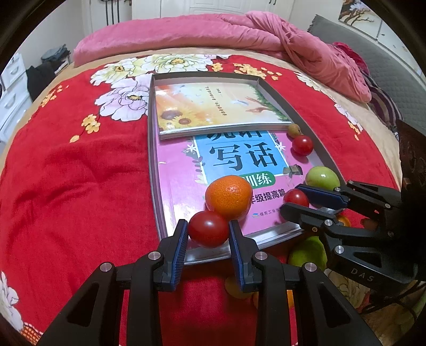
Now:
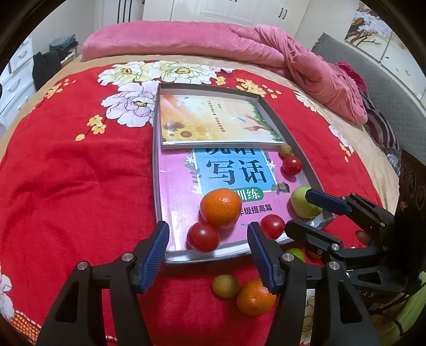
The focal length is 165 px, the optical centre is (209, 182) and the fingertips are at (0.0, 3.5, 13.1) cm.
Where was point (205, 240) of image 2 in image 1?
[212, 235]
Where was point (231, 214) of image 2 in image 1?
[240, 204]
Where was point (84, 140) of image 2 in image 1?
[79, 140]
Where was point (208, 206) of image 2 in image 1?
[213, 197]
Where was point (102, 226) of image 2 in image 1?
[103, 230]
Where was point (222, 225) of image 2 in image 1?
[231, 217]
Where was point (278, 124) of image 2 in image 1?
[283, 105]
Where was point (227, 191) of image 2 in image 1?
[235, 178]
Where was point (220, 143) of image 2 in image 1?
[222, 127]
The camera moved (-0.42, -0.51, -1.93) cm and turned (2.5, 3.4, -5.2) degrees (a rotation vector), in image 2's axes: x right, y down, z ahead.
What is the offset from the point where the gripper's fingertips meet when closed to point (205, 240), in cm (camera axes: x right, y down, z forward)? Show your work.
In image 1: (212, 235)
Lens distortion: small
Corrected for the turn = (212, 235) rotated by (-2.5, -3.4, 5.2) degrees = (197, 243)
Parallax in x = 197 - 205 = -8 px, too small to triangulate
Depth ≈ 13.7 cm
Right of the camera ≈ -0.4 cm
Down from the camera ≈ 5.0 cm
From the fingertips = (right, down, depth) - fingertips = (-0.4, 5.0, 13.7) - (0.0, 3.5, 13.1) = (-0.4, 1.5, 0.6) cm
Between the fingers? maybe
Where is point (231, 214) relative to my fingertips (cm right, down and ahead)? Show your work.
In image 1: (240, 204)
Lens distortion: small
Corrected for the turn = (240, 204) rotated by (-2.5, -3.4, 5.2) degrees = (228, 213)
Parallax in x = 228 - 231 = -3 px, too small to triangulate
Depth ≈ 14.7 cm
Right of the camera ≈ 2.0 cm
Down from the camera ≈ 3.0 cm
From the fingertips = (right, down, depth) - fingertips = (2.0, 3.0, 14.7) - (0.0, 3.5, 13.1) = (2.0, -0.5, 1.6) cm
Between the fingers? no
